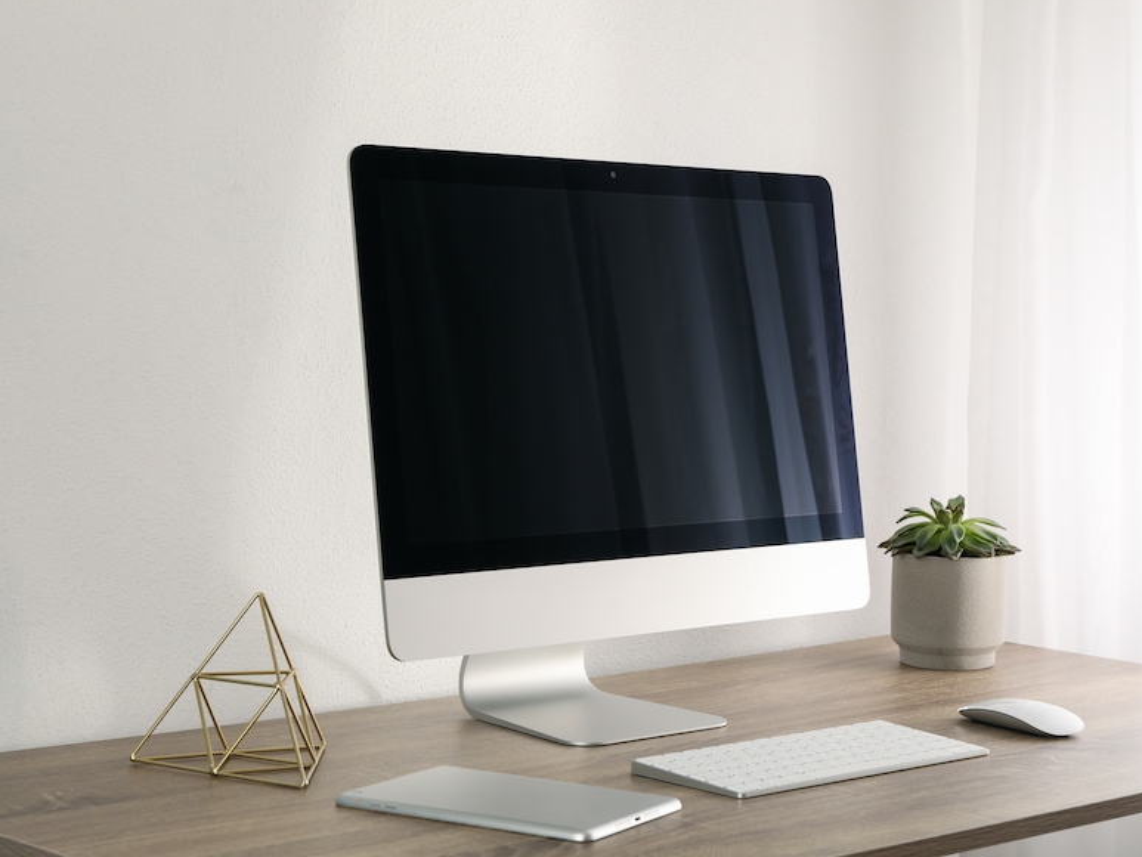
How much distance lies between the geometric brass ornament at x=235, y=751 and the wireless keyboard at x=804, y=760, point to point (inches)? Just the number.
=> 18.3
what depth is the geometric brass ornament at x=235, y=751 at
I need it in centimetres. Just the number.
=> 158.6
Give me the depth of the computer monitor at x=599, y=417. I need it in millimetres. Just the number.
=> 1677
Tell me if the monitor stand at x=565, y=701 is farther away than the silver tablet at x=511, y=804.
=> Yes.
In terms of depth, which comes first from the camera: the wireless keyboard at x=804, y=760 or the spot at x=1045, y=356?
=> wireless keyboard at x=804, y=760
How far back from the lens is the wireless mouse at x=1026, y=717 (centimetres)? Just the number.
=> 162.4
